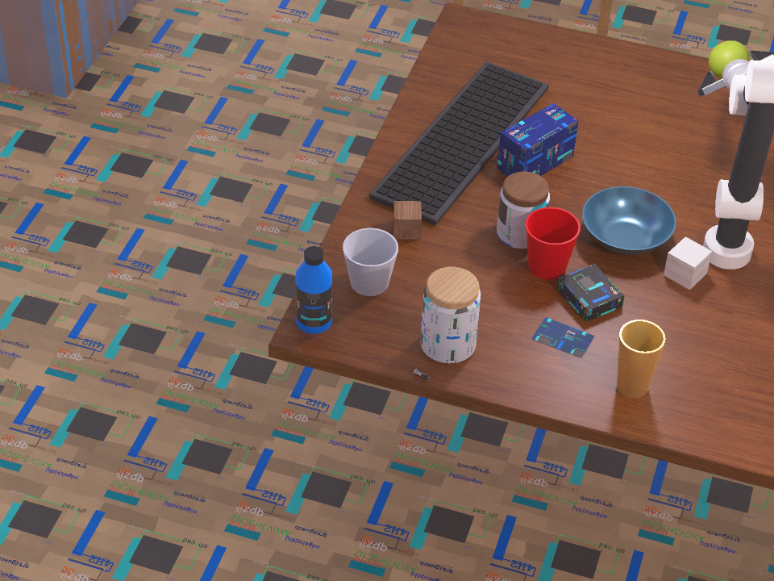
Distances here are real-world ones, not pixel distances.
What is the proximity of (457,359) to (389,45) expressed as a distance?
6.108 feet

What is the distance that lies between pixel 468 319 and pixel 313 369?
1013 millimetres

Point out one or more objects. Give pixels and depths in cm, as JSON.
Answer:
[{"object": "cup", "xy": [551, 241], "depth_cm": 275.2}, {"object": "block", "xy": [687, 263], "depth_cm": 269.0}]

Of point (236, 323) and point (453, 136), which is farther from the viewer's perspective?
point (236, 323)

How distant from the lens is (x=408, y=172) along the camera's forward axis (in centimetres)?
288.0

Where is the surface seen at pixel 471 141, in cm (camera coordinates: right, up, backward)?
(14.9, 26.2, -294.2)

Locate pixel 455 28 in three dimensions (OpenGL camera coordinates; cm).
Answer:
(13.2, 50.3, -320.4)

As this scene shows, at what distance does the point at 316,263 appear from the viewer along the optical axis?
8.327ft

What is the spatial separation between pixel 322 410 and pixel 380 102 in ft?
3.306

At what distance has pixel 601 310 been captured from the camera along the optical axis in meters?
2.663

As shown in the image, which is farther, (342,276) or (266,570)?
(266,570)

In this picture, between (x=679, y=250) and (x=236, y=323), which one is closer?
(x=679, y=250)

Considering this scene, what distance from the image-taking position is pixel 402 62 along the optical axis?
4239 millimetres

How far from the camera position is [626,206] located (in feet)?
9.291

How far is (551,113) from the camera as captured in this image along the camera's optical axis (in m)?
2.898

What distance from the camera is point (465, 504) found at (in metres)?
3.256

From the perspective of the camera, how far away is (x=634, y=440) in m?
2.494

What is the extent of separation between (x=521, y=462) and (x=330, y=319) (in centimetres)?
84.1
